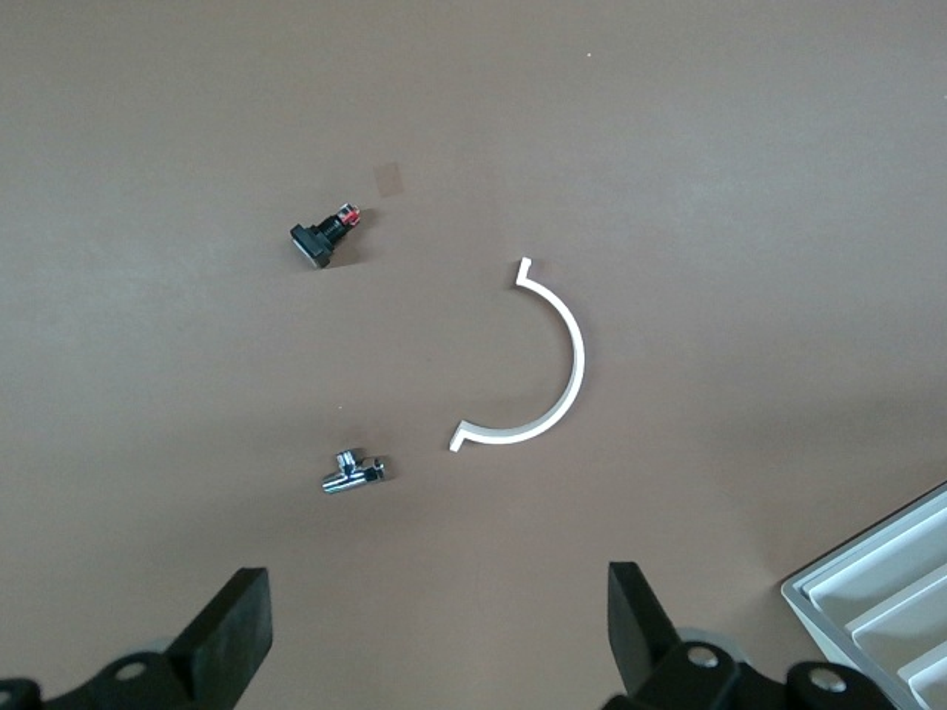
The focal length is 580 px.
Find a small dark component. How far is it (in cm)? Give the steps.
Location: (317, 243)
Edge pixels: (304, 253), (352, 204)
Span in pixels = √((352 - 304)² + (253 - 204)²) = 69 px
Physical span ≈ 6.3 cm
Depth = focal length · physical span / span in pixels = 580 · 6.3 / 69 = 53.0 cm
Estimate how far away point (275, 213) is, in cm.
54.3
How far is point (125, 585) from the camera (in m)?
0.592
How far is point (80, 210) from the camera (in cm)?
54.9
